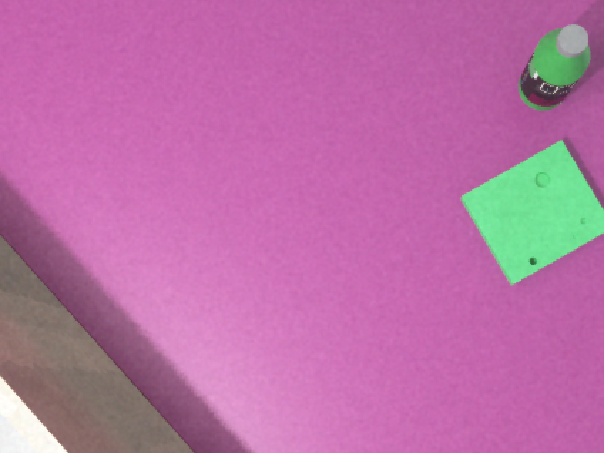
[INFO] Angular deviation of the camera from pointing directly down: 10°
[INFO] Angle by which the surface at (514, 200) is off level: 0°
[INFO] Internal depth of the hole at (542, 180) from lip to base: 0.7 cm
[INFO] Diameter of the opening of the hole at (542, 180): 1.8 cm
